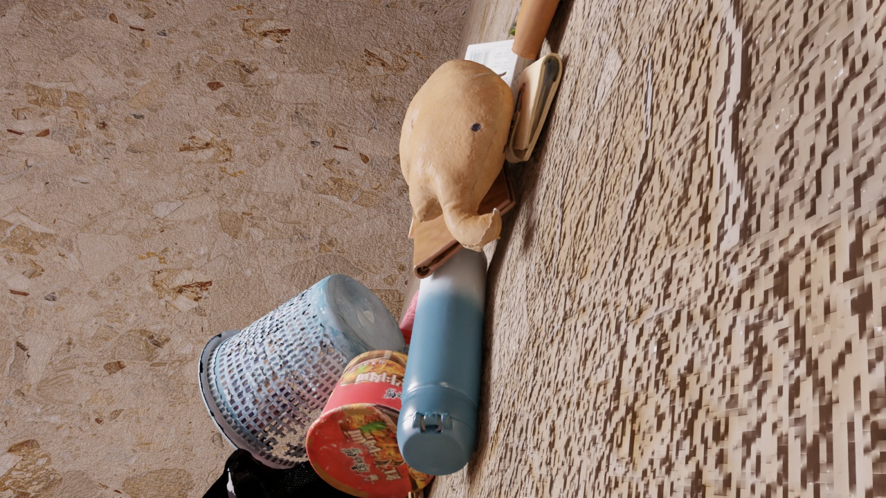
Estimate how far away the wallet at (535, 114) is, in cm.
53.7
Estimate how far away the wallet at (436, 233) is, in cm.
58.5
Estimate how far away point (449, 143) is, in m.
0.501
